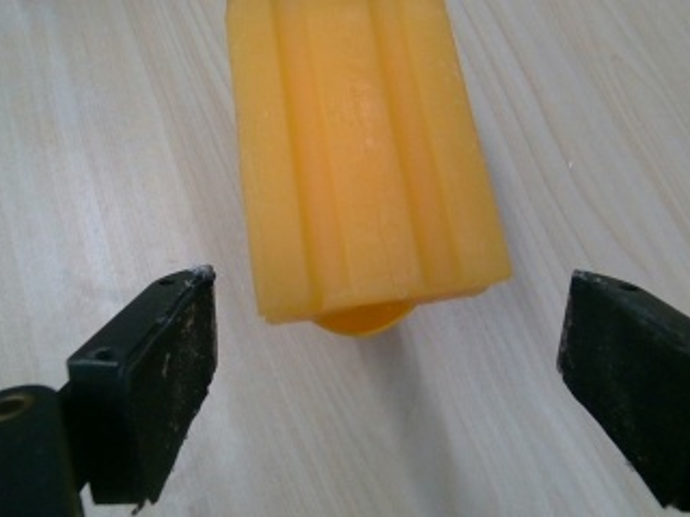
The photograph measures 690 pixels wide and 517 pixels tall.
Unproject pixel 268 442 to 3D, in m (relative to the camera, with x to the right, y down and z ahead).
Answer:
(-0.032, 0.077, 0.195)

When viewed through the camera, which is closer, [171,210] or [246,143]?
[246,143]

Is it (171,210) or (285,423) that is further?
(171,210)

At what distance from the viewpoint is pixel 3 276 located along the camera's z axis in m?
0.206

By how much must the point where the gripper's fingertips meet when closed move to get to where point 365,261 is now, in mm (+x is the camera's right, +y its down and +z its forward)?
(-3, -8, 13)

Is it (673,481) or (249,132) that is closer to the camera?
(673,481)

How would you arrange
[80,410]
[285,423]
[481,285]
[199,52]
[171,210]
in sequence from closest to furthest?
1. [80,410]
2. [481,285]
3. [285,423]
4. [171,210]
5. [199,52]

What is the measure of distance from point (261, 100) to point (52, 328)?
144 mm

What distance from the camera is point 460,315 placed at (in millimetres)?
210

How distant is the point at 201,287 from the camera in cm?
8.9

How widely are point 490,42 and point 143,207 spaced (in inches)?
7.65

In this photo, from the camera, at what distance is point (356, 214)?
0.422ft

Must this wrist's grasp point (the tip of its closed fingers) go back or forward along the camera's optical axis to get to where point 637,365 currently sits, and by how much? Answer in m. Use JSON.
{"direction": "back", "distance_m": 0.036}

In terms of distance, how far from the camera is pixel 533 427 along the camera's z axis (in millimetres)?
200

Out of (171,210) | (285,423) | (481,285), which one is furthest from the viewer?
(171,210)

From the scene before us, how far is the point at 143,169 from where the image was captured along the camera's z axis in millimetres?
222

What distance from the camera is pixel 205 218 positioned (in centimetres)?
21.7

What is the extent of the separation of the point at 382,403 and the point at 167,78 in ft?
0.620

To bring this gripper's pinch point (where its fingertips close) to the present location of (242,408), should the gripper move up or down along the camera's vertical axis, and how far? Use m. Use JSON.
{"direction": "down", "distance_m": 0.055}

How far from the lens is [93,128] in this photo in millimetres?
226

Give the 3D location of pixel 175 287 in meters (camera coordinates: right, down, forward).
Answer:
(-0.031, 0.005, 0.086)

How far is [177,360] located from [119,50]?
220 millimetres

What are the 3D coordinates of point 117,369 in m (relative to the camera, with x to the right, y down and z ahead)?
(-0.031, 0.015, 0.063)

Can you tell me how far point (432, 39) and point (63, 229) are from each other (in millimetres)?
179

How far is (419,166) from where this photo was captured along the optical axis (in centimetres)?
13.2

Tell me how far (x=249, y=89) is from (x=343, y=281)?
65 millimetres

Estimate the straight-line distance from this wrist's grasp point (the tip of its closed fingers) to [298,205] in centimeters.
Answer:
3.7
